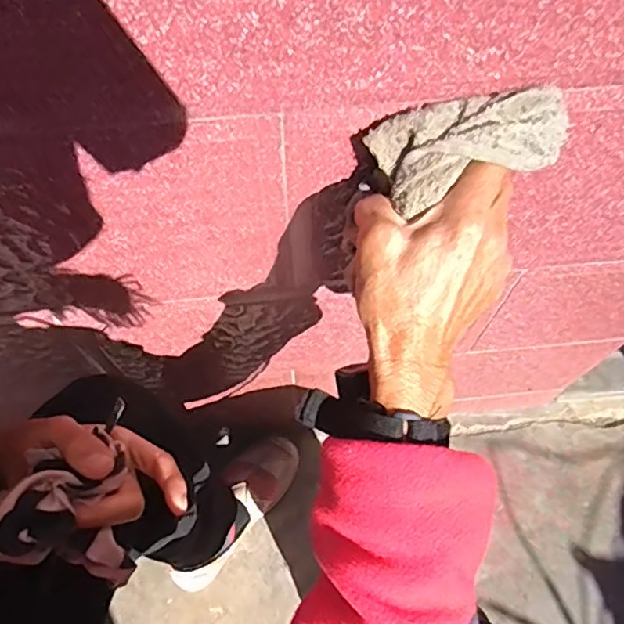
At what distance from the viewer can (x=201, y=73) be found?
27.8cm

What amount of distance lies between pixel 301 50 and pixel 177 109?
0.228 feet

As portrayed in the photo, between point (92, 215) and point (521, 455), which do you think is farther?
point (521, 455)

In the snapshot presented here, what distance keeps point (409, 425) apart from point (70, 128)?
229 millimetres

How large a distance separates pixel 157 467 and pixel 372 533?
167 mm

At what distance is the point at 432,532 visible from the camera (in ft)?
0.902

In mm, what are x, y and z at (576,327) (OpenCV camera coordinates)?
(292, 18, 647)

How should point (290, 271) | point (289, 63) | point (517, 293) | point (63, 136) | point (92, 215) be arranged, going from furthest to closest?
1. point (517, 293)
2. point (290, 271)
3. point (92, 215)
4. point (63, 136)
5. point (289, 63)

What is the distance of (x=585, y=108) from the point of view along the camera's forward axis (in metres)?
0.326

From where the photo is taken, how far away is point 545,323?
62.7 centimetres

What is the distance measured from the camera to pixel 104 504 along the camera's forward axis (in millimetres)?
366

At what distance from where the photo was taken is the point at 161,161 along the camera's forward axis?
1.084 feet

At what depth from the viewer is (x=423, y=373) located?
29.8 centimetres

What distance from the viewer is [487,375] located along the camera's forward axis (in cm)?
76.1

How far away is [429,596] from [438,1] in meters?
0.268

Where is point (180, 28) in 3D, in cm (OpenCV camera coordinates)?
(-5.6, -12.2, 25.5)

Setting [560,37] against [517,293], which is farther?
[517,293]

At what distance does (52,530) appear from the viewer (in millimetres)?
339

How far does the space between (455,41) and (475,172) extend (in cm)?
6.3

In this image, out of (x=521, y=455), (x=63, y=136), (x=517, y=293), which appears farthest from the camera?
(x=521, y=455)

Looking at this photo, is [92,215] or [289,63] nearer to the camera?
[289,63]

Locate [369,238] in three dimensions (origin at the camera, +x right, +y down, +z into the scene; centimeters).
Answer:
(2.9, -3.7, 29.8)

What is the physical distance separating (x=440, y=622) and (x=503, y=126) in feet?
0.793
